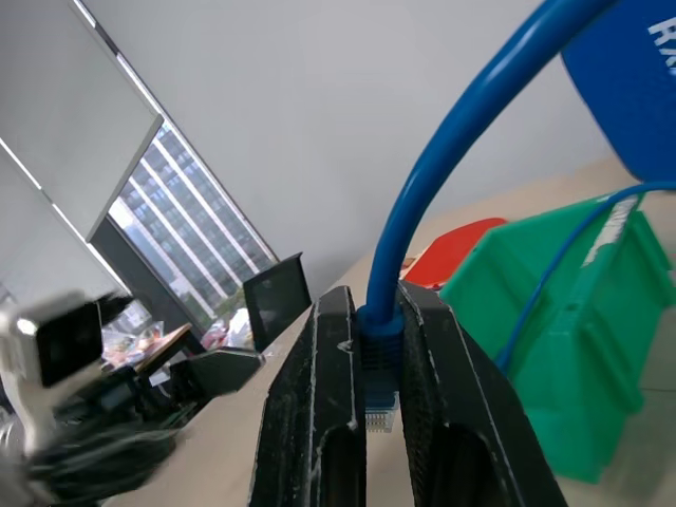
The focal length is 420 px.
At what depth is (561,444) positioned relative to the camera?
8.04 inches

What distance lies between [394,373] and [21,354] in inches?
8.88

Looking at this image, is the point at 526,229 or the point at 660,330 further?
the point at 526,229

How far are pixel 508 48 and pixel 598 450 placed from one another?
0.697 feet

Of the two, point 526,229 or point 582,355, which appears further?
point 526,229

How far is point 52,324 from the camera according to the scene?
0.225 m

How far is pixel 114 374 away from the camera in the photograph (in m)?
0.256

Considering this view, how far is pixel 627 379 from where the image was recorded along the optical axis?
0.217m

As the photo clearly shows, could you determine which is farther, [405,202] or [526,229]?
[526,229]

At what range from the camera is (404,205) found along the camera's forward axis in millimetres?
67

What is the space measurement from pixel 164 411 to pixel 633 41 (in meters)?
0.415

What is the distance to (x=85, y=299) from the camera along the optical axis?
0.801 feet

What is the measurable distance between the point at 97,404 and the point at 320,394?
0.235 m

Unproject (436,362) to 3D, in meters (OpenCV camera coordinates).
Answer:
(0.016, 0.017, 0.066)

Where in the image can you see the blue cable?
[425, 173]

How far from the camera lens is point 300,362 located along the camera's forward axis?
72 millimetres

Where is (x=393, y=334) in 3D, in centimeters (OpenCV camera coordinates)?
(1.2, 1.5, 8.0)

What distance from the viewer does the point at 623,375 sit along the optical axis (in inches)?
8.42
